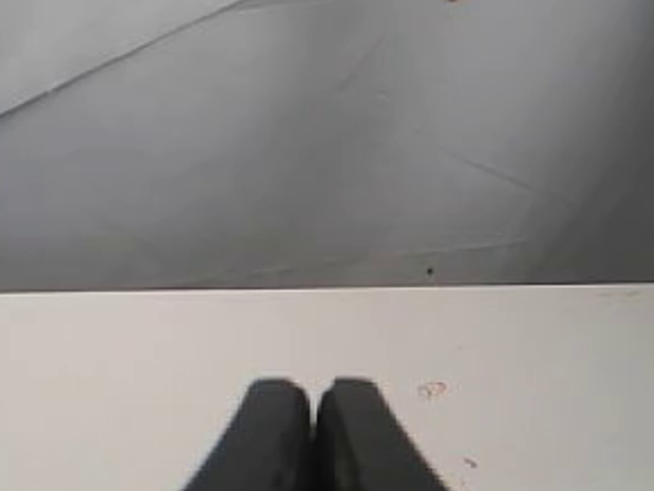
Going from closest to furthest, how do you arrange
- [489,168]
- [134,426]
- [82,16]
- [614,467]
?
[614,467] → [134,426] → [82,16] → [489,168]

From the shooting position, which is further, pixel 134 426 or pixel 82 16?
pixel 82 16

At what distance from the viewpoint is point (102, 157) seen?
3.165 ft

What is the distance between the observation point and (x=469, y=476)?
52.8 cm

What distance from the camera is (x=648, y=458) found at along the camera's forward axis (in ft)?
1.775

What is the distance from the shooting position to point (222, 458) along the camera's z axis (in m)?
0.097

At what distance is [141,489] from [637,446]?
23.8 cm

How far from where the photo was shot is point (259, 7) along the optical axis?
0.921 meters

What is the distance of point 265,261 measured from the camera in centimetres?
101.1

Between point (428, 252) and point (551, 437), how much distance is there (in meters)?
0.465

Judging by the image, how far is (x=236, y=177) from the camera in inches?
38.52

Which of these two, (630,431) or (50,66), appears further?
(50,66)

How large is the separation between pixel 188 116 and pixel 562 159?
1.080 feet

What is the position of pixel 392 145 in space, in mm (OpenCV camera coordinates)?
(57, -87, 974)

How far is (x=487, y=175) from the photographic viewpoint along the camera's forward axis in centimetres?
98.8

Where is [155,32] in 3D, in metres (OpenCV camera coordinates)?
(-0.144, -0.178, 0.922)

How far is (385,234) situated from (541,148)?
0.514ft

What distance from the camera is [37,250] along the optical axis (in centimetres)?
99.7

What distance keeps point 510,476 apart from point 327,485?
1.464 feet

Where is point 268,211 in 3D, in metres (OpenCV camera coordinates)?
(-0.053, -0.030, 0.992)

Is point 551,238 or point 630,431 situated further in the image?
point 551,238

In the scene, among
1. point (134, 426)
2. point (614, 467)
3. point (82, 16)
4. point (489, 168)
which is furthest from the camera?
point (489, 168)

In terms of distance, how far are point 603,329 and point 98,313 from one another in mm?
305
